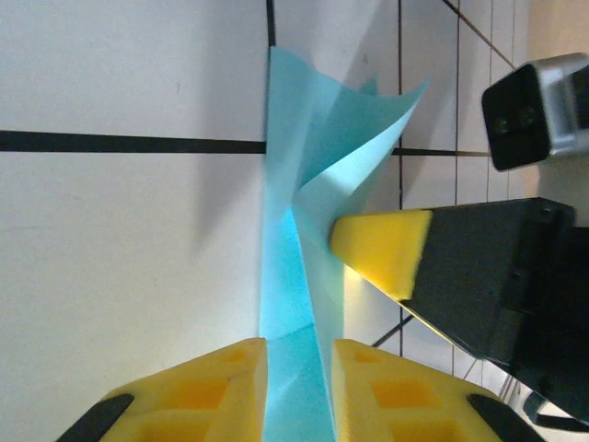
Between the surface at (582, 312) and the silver-and-black block at (539, 110), the one lying at greater depth is the silver-and-black block at (539, 110).
The depth of the cyan paper at (303, 185) is 136 millimeters.
The range from the camera to the surface at (413, 48) is 206 millimeters.
The surface at (324, 52) lies at roughly 142 millimeters from the camera.
The distance between the camera and the surface at (498, 63) comes out to 361 millimeters.
In camera coordinates, the surface at (208, 308) has a depth of 107 millimeters.
